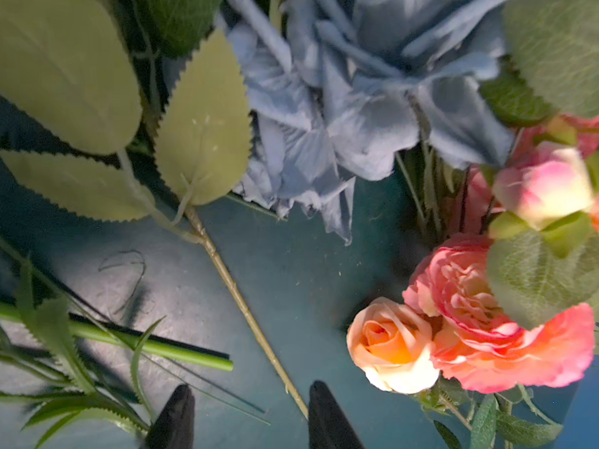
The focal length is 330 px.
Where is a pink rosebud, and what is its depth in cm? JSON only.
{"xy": [542, 188], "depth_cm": 10.3}
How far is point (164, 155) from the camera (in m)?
0.104
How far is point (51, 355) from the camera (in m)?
0.126
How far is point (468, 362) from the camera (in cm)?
15.7
